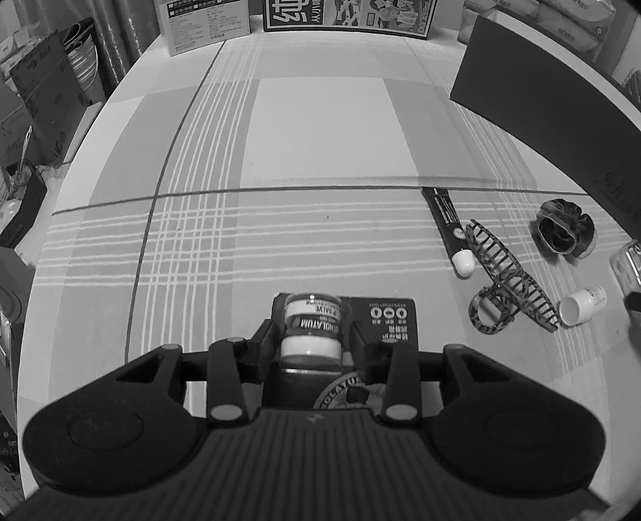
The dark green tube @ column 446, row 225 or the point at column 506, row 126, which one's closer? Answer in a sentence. Between the point at column 506, row 126 and the dark green tube @ column 446, row 225, the lens is nearest to the dark green tube @ column 446, row 225.
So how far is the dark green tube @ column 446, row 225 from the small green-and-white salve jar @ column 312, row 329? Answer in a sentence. The distance from the dark green tube @ column 446, row 225 to the small green-and-white salve jar @ column 312, row 329 is 136 millimeters.
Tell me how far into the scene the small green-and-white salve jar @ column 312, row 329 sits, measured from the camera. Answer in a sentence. The distance between the lens and the small green-and-white salve jar @ column 312, row 329 is 137 millimeters.
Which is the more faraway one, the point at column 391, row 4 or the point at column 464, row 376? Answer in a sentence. Looking at the point at column 391, row 4 and the point at column 464, row 376, the one further back is the point at column 391, row 4.
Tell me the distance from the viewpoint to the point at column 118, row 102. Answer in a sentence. Measured from the camera, the point at column 118, row 102 is 292 millimeters away.
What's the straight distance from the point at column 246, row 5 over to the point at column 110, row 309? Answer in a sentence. The straight-line distance between the point at column 246, row 5 and the point at column 110, row 309 is 452 millimeters.
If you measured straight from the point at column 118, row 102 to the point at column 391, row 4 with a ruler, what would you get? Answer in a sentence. A straight line from the point at column 118, row 102 to the point at column 391, row 4 would be 439 millimeters long.
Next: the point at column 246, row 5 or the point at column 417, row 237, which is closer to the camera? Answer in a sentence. Looking at the point at column 246, row 5 and the point at column 417, row 237, the camera sits closer to the point at column 417, row 237.
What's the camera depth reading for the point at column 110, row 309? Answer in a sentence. The z-distance from the camera to the point at column 110, row 309 is 175 millimeters.
